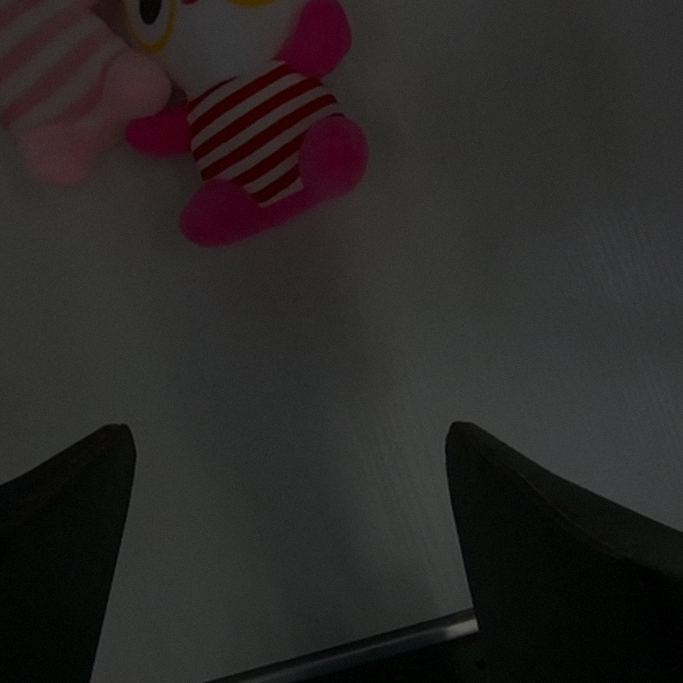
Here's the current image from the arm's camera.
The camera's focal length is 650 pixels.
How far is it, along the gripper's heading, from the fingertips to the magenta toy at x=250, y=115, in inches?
About 9.4 inches.
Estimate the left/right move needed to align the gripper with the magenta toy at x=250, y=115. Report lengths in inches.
Left by 0.8 inches.
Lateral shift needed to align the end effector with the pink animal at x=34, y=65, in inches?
Left by 5.3 inches.
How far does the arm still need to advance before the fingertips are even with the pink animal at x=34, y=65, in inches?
About 10.0 inches.
